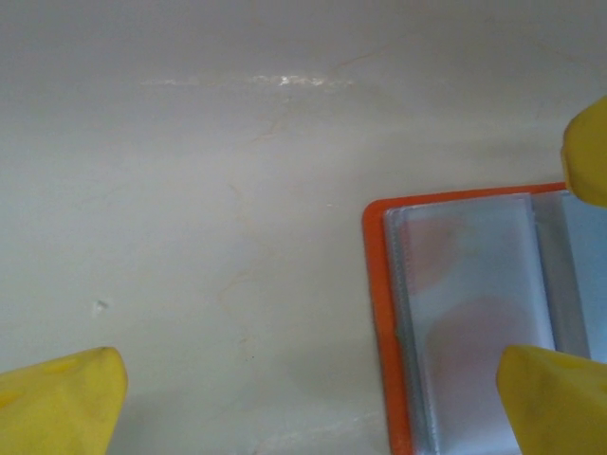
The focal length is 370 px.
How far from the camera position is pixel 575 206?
0.160 metres

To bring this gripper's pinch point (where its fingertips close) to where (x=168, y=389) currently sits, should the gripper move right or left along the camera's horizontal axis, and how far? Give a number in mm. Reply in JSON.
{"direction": "left", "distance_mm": 47}

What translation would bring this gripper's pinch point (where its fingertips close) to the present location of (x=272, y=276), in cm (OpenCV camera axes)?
(-1.3, -1.7, 4.2)

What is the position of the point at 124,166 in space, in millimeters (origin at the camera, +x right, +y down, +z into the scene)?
(-63, -21, 130)

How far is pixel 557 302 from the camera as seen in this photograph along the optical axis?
155 millimetres

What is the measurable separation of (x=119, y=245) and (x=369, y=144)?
100 millimetres

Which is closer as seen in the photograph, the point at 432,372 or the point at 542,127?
the point at 432,372

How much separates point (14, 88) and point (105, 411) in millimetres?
112

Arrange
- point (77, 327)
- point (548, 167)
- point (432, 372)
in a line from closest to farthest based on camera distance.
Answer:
1. point (77, 327)
2. point (432, 372)
3. point (548, 167)

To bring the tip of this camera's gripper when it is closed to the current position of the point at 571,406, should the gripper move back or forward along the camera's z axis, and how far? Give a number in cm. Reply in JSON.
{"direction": "back", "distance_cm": 2.5}

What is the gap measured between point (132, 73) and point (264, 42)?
51mm

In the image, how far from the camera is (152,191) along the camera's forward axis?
131 millimetres

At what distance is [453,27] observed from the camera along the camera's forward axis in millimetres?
162

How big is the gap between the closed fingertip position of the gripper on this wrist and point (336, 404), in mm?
52

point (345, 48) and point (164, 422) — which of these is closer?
point (164, 422)

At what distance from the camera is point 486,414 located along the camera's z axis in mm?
145

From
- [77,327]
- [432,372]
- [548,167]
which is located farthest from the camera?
[548,167]

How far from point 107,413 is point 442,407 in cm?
11.6

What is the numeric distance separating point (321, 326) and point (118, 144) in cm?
9.8

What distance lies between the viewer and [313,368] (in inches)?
5.32

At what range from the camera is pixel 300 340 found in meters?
0.135

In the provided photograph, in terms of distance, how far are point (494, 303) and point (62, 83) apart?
0.599 ft

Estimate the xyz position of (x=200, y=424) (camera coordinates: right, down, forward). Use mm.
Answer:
(-35, 67, 126)

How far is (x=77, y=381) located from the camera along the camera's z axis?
0.252 ft

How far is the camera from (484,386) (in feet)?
0.480

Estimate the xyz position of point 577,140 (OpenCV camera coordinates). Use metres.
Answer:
(0.045, -0.014, 0.061)

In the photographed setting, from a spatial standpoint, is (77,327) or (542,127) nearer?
(77,327)
